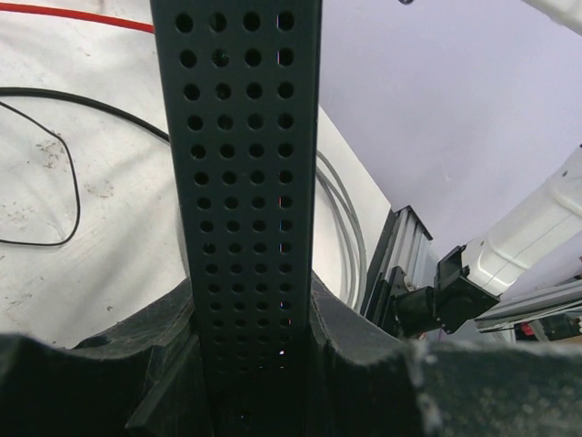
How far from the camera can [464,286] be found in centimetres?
50.5

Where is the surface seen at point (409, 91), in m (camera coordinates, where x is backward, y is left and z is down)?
(-0.736, -0.218, -0.233)

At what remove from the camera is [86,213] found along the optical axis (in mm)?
311

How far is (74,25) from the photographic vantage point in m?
0.38

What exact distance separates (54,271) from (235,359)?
0.25m

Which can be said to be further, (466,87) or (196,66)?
(466,87)

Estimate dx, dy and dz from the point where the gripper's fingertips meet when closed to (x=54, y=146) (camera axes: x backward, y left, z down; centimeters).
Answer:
(-16.5, 18.3, -7.8)

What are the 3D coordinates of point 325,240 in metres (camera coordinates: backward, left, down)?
(-0.555, -0.047, 0.031)

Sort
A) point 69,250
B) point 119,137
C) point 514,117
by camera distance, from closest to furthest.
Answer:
1. point 69,250
2. point 119,137
3. point 514,117

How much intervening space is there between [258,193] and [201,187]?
1.2 centimetres

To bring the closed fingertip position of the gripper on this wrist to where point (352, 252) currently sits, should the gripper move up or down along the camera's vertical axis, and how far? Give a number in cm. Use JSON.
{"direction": "down", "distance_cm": 3.3}

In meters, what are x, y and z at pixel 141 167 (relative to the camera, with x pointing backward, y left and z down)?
(-0.373, 0.145, -0.050)

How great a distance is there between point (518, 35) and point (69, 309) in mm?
728

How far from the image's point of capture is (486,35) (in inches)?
25.71

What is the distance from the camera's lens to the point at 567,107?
66.1cm

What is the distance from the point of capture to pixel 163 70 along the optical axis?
6.8cm

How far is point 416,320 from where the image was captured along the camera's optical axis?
57.1 cm

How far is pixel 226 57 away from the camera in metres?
0.07

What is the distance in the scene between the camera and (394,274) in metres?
0.66

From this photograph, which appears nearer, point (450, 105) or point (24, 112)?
point (24, 112)

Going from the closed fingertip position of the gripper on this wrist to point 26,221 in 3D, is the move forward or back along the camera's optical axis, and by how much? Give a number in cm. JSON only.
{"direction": "forward", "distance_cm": 12.4}

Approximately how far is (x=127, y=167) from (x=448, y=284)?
411 mm

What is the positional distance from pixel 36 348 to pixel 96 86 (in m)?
0.40

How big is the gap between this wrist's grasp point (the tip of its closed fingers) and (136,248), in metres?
0.22

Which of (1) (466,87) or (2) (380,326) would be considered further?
(1) (466,87)

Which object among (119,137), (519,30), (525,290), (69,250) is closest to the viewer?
(69,250)

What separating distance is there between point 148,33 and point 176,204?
0.759ft
